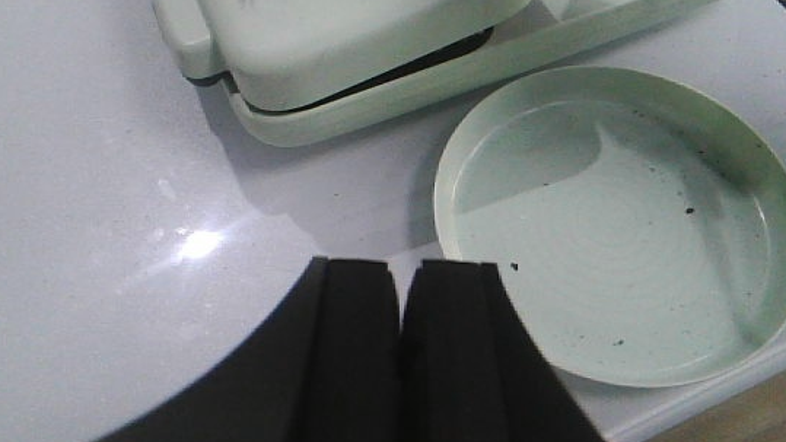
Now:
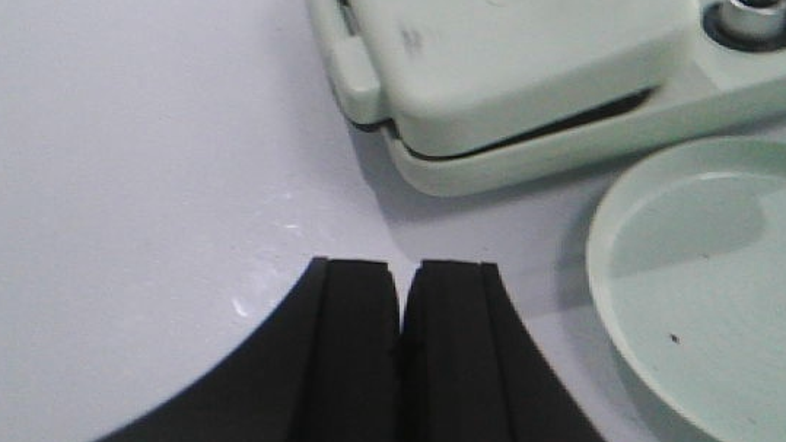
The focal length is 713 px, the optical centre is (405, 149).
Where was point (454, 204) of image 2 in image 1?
[308, 149]
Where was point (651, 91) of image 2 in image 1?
[494, 28]
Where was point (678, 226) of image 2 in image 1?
[522, 157]
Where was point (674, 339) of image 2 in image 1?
[514, 266]
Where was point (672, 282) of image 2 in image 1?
[516, 212]
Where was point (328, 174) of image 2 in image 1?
[175, 124]
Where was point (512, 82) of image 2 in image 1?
[350, 30]
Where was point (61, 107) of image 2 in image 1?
out of view
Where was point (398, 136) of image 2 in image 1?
[237, 90]
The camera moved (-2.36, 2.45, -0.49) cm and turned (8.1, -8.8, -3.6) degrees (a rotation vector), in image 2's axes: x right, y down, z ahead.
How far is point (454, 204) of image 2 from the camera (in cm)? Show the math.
Match in image 1: (308, 149)
Lens distortion: small
Without the rotation = (308, 149) rotated by (-8.1, 8.8, 3.6) degrees = (415, 247)
Shift in y = 247 - 204 = 43 px
Pixels from centre = 247 - 149 = 98 px
Depth = (focal length * move down - pixels from centre * move ahead) / shift = (713 * 2.45 - 98 * (-0.49)) / 43 = (1746.85 - (-48.02)) / 43 = 1794.87 / 43 = 41.7 cm
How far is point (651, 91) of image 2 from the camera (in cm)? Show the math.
Match in image 1: (494, 28)
Lens distortion: small
Without the rotation = (494, 28) rotated by (-8.1, 8.8, 3.6) degrees = (611, 137)
Shift in y = 137 - 91 = 46 px
Pixels from centre = 137 - 149 = -12 px
Depth = (focal length * move down - pixels from centre * move ahead) / shift = (713 * 2.45 - (-12) * (-0.49)) / 46 = (1746.85 - 5.88) / 46 = 1740.97 / 46 = 37.8 cm
